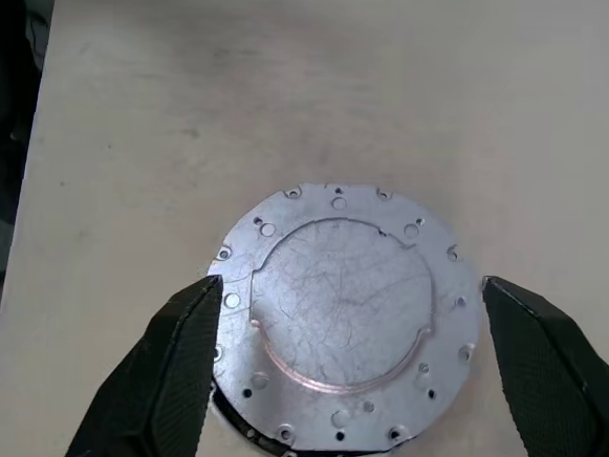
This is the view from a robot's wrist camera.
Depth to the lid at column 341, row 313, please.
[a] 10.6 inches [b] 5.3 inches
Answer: b
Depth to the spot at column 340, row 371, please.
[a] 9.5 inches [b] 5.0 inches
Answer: b
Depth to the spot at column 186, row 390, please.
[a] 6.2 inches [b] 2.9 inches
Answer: b
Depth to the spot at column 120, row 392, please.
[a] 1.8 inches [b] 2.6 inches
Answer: b
